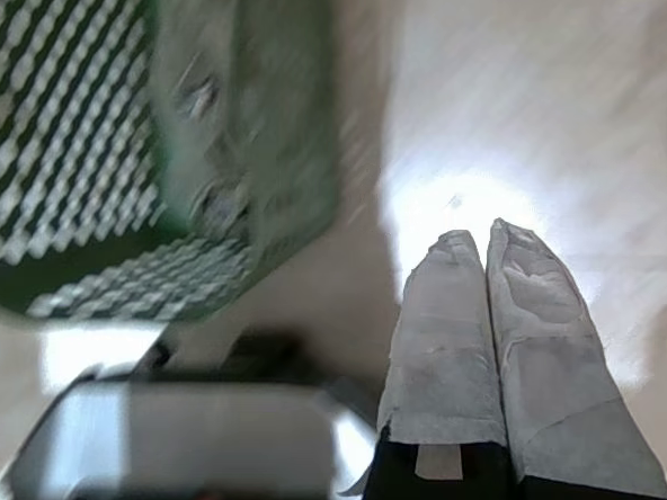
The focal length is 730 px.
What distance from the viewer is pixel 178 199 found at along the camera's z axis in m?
0.89

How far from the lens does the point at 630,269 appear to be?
763 mm

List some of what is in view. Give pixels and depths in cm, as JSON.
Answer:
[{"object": "basket", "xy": [36, 154], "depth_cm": 70.3}]

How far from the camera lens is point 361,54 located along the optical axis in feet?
2.72

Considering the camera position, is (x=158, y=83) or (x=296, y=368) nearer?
(x=296, y=368)

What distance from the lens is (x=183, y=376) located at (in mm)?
675

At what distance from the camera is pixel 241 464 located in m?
0.66

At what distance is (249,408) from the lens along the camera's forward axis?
2.114ft

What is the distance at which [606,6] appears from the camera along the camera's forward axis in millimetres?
735

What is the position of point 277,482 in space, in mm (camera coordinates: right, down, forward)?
(-50, 208, 651)

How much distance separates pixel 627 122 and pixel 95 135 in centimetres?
55.0

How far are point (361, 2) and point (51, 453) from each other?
563 millimetres

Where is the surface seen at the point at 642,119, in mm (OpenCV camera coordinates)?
(325, -138, 739)

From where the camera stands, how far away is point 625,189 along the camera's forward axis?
75.3 centimetres

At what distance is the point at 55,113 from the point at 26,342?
0.42 m

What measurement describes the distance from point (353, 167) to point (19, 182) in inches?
13.59
